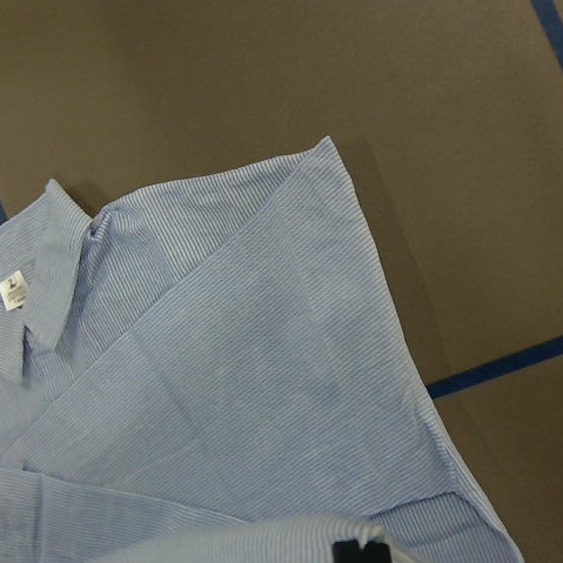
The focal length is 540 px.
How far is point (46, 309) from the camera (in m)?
0.40
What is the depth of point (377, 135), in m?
0.33
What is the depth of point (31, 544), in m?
0.43
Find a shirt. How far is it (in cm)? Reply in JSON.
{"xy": [201, 353], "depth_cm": 37.3}
